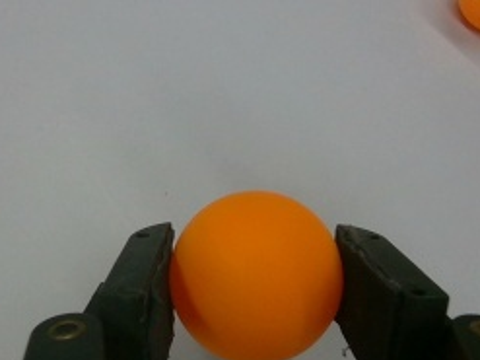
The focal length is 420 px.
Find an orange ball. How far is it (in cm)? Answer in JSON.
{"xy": [255, 277], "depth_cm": 7.1}
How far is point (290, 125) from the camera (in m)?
0.173
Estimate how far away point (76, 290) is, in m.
0.144
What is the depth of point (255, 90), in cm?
17.9
